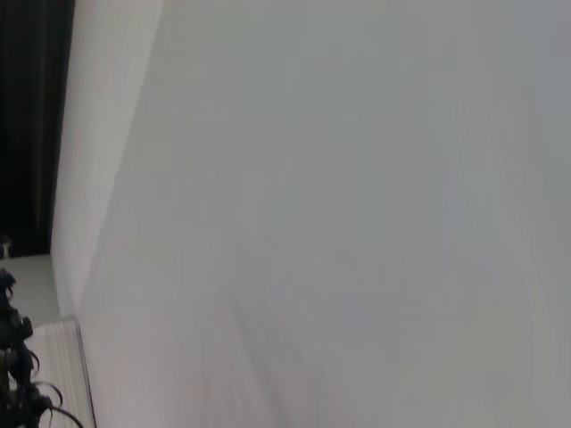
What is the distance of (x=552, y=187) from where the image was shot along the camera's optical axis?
246 mm

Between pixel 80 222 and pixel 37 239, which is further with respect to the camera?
pixel 37 239

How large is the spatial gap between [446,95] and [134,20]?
534mm

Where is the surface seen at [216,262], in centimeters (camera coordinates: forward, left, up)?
(56.0, 7.8, -4.9)

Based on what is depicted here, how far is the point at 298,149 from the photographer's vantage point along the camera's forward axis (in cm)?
41.6

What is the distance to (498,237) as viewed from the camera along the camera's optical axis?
0.27 meters

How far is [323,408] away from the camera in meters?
0.41

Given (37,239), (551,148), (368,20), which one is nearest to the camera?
(551,148)

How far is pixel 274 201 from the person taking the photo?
451mm

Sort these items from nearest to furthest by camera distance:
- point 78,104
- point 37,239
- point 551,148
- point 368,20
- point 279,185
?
point 551,148 → point 368,20 → point 279,185 → point 78,104 → point 37,239

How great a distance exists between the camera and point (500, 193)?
0.27m

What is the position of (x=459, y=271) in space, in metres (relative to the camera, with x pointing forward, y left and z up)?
(0.293, -0.090, -0.030)

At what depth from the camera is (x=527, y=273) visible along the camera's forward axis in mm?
258

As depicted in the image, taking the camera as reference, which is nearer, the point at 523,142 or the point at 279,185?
the point at 523,142

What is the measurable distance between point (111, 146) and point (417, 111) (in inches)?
25.75

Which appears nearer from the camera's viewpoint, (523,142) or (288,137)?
(523,142)

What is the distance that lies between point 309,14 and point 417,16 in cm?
10.9

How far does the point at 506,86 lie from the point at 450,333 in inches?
5.28

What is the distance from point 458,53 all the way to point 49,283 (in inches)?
69.42

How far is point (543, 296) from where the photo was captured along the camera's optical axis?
0.829 feet

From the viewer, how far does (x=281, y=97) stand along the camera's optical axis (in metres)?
0.43

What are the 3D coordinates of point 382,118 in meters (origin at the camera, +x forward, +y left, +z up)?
(0.336, -0.056, 0.060)

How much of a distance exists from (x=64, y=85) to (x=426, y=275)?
1092 mm
